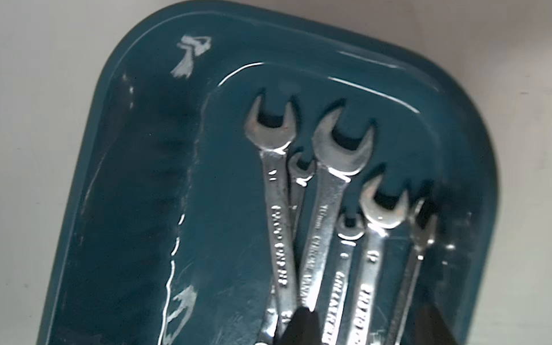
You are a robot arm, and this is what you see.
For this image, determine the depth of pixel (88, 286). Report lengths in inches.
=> Approximately 8 inches
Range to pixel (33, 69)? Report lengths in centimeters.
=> Approximately 27 centimeters
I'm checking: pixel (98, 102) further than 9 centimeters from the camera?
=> Yep
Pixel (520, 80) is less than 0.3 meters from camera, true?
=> Yep
